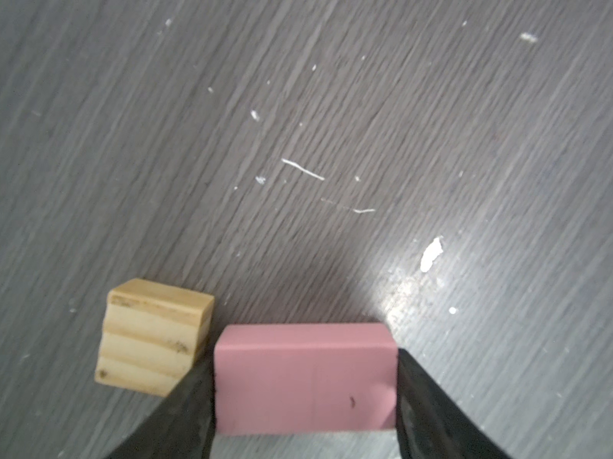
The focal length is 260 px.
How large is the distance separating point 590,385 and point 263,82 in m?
0.17

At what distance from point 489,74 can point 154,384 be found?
152 millimetres

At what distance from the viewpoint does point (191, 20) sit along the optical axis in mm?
86

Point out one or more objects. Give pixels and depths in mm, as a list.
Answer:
- plain tan wood cube (154, 338): 81 mm
- dark grey table (324, 119): 91 mm
- flat pink rectangular wood block (305, 389): 80 mm

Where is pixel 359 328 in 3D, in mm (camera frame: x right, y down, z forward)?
(19, 33, 93)

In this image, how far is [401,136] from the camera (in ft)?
0.31

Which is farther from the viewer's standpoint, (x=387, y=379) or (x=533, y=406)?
(x=533, y=406)

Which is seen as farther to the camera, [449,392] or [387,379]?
[449,392]

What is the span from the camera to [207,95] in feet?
0.29

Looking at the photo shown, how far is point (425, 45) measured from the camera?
0.297 feet

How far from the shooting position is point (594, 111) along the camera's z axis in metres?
0.10

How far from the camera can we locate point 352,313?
0.10 m

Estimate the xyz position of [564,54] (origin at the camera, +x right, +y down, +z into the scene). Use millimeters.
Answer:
(94, -60, 93)

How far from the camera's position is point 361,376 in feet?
0.27

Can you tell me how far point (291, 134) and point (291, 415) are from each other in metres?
0.09

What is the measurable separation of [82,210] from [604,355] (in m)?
0.21

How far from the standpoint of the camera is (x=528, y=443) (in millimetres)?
107
